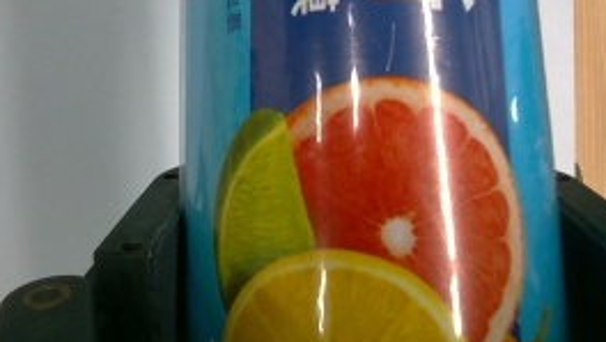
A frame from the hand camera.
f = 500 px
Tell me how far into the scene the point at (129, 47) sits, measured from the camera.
About 24.3 centimetres.

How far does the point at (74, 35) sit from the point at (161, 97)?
Roughly 4.8 centimetres.

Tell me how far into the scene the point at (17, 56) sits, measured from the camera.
It's 22.2 centimetres away.

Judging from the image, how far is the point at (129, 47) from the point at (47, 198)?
~8.1 centimetres

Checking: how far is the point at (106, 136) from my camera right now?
24.1 centimetres, roughly.

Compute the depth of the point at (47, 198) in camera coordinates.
Somewhere near 23.1 centimetres.

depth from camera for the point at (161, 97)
Close to 25.0 centimetres.

